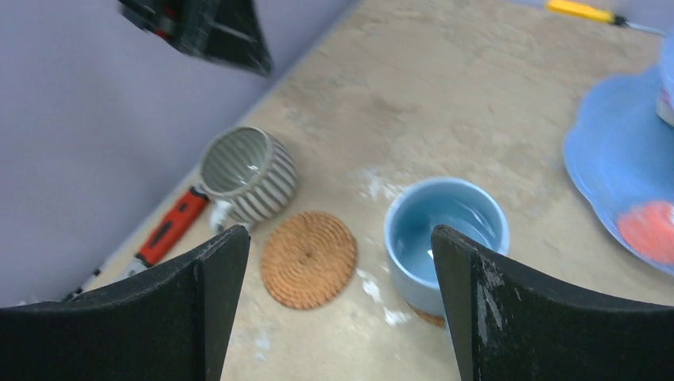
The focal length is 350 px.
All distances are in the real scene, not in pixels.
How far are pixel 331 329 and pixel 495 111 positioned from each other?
12.23 inches

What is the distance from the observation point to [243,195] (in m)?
0.345

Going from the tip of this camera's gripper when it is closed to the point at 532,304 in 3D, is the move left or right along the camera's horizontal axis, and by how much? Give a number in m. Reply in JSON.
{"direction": "right", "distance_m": 0.041}

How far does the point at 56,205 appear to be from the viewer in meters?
0.400

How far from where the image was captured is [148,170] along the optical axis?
0.467m

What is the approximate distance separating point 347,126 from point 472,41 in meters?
0.212

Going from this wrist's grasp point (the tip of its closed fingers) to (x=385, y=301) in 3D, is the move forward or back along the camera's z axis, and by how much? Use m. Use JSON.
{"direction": "forward", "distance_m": 0.187}

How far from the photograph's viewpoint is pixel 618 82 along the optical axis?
377 mm

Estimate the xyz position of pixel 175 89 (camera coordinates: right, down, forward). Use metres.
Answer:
(-0.219, -0.140, 0.446)

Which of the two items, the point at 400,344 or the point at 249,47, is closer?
the point at 249,47

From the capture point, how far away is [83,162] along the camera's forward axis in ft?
1.318

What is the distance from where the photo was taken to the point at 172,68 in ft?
1.415

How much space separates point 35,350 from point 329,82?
48.0cm

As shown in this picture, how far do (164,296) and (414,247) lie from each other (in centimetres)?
28.8

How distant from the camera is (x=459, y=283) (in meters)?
0.116

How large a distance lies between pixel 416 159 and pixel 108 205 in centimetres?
39.9

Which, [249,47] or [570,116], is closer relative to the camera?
[249,47]

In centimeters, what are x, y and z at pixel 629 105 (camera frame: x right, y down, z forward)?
(30.9, -9.9, 36.9)

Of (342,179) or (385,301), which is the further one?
(342,179)

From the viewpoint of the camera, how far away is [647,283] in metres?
0.295

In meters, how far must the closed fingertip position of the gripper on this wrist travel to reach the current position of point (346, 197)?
0.250

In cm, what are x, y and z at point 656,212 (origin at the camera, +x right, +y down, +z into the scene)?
(25.8, 1.3, 28.1)

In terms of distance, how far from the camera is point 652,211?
0.282 m

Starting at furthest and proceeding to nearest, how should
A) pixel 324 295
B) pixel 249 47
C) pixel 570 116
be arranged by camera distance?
pixel 570 116
pixel 324 295
pixel 249 47

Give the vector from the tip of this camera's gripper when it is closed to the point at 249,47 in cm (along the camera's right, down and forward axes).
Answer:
(-6.9, -12.7, 10.8)

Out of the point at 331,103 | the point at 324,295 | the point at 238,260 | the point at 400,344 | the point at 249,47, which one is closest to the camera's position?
the point at 238,260

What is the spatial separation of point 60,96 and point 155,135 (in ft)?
0.366
